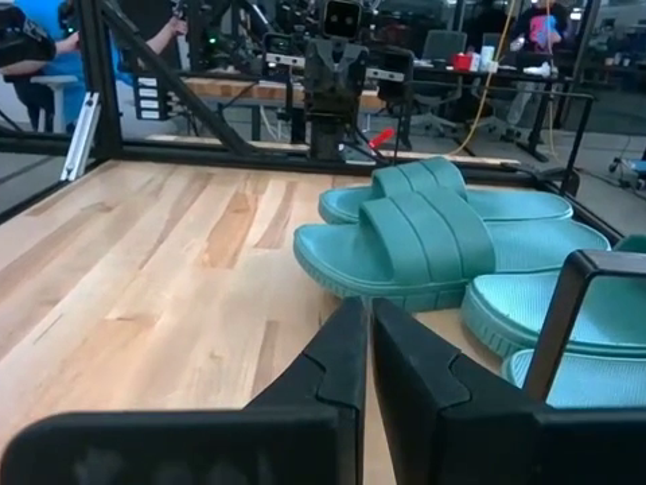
Depth reading at the slides at x=419, y=243? -> That's 339 millimetres.
Which is at a greater distance from the camera, the spot at x=416, y=155 or the spot at x=539, y=111? -> The spot at x=539, y=111 is further away.
The slides at x=419, y=243 and the spot at x=312, y=78: distance? -> approx 296 millimetres
Relative to the camera, is the spot at x=525, y=313 farther off than the spot at x=203, y=301? -> No.
Is the spot at x=539, y=247 farther from the camera than the spot at x=312, y=78, or is it the other way around? -> It's the spot at x=312, y=78.
